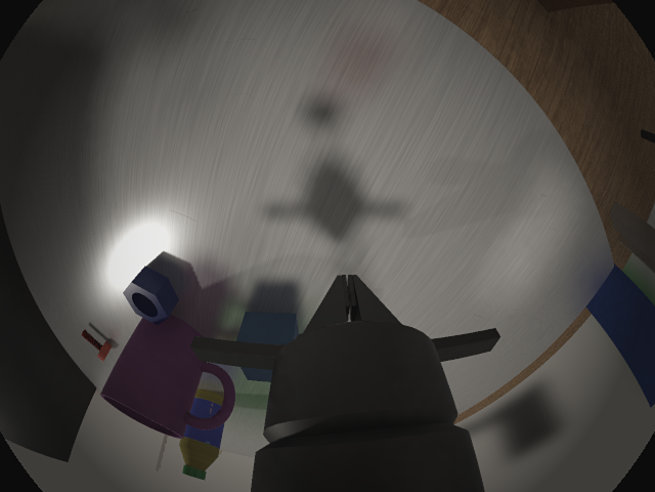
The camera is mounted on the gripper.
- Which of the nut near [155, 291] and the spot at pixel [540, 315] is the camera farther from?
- The spot at pixel [540, 315] sits farther back.
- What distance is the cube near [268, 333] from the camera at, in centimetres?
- It's about 14.5 cm away.
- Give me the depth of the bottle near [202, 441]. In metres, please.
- That's 0.185 m.
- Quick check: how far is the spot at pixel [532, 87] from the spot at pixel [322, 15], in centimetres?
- Close to 131.9 cm.
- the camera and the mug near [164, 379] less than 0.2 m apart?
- yep
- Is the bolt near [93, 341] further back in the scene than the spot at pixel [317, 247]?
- yep
